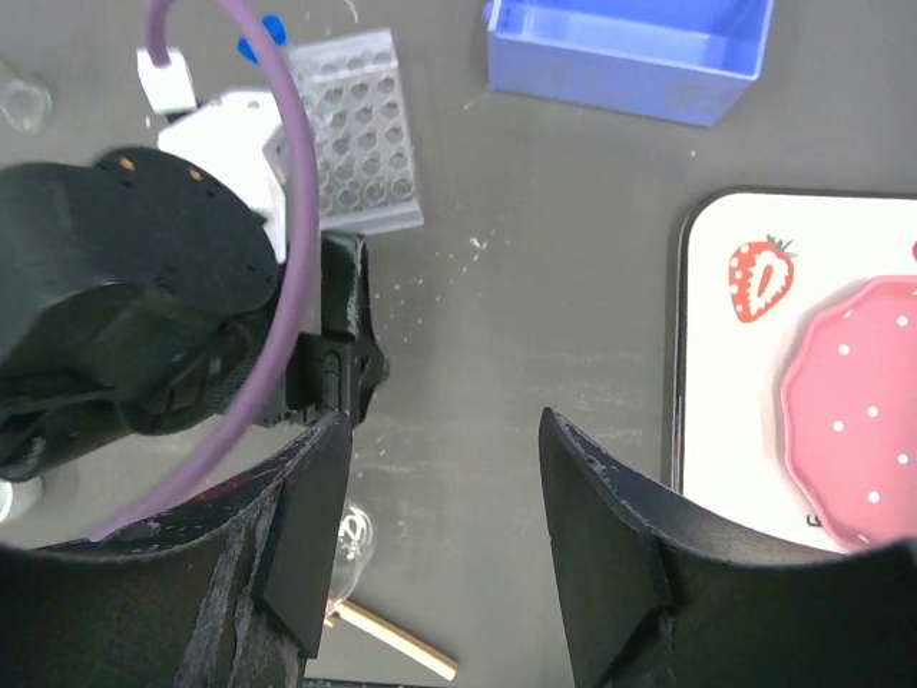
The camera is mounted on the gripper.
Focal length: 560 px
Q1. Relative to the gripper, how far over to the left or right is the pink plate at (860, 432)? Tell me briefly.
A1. 27.4 cm to the right, roughly.

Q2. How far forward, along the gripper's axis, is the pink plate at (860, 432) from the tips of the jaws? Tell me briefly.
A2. 11.5 cm from the fingertips.

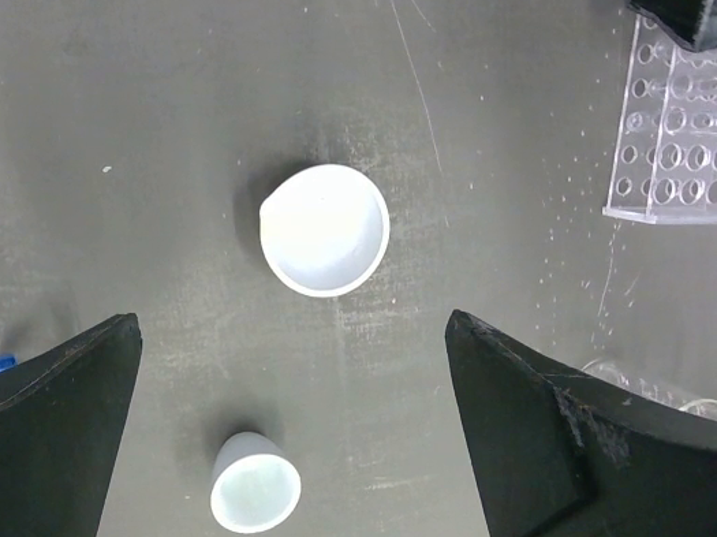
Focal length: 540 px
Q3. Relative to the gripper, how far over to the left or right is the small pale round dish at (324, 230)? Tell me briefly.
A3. 1.7 cm to the right, roughly.

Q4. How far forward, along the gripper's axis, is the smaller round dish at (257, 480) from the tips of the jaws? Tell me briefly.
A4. 0.9 cm from the fingertips.

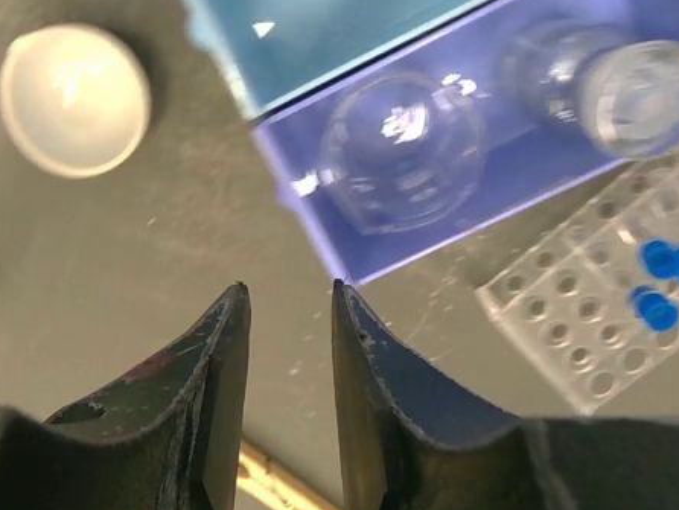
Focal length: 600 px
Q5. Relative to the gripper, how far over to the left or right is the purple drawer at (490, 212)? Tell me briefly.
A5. 7.4 cm to the right, roughly.

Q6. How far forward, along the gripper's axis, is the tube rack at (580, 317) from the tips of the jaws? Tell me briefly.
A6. 7.1 cm from the fingertips.

